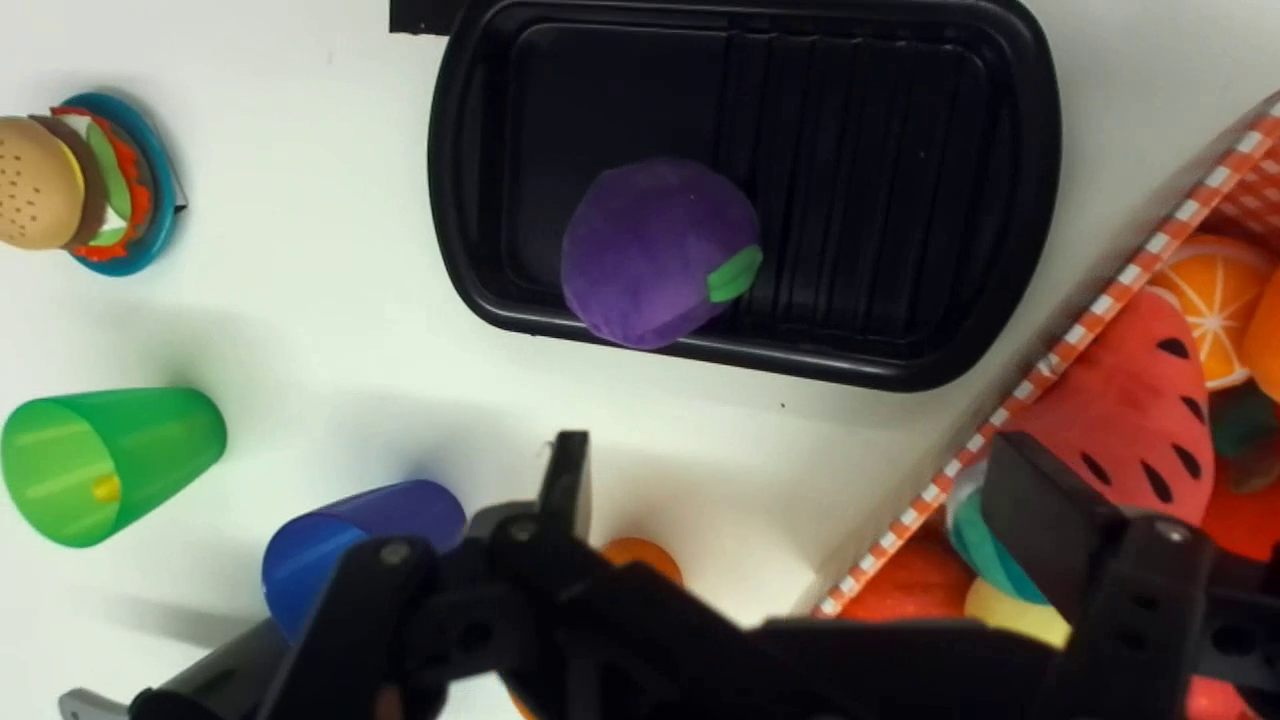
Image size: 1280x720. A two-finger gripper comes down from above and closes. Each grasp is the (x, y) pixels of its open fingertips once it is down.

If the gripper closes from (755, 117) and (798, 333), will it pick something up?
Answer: No

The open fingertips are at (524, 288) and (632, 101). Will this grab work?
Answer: No

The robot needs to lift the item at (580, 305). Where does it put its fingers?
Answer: [[659, 361], [664, 148]]

